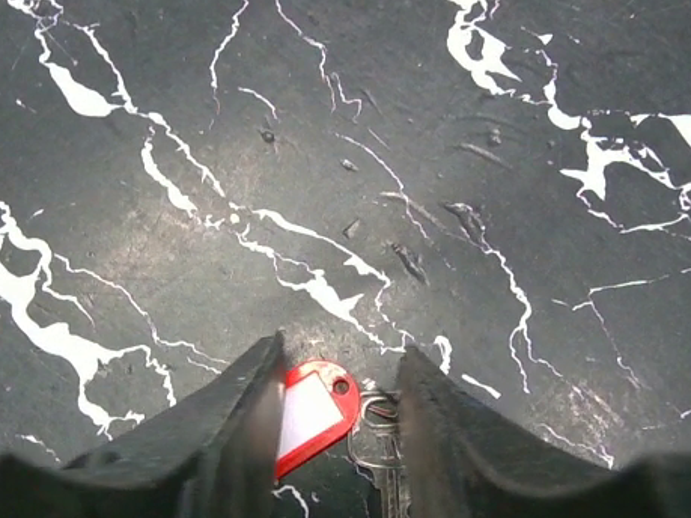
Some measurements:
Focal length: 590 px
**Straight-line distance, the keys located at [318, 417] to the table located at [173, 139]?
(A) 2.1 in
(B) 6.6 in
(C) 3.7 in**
(C) 3.7 in

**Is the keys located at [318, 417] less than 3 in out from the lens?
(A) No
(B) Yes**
(A) No

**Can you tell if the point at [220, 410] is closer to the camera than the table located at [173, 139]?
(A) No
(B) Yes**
(B) Yes

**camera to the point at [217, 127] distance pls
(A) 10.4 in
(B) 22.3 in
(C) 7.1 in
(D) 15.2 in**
(C) 7.1 in

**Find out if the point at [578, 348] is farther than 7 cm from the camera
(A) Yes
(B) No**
(A) Yes

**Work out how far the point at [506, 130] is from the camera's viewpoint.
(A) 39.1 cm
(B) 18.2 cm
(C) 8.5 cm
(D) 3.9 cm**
(B) 18.2 cm

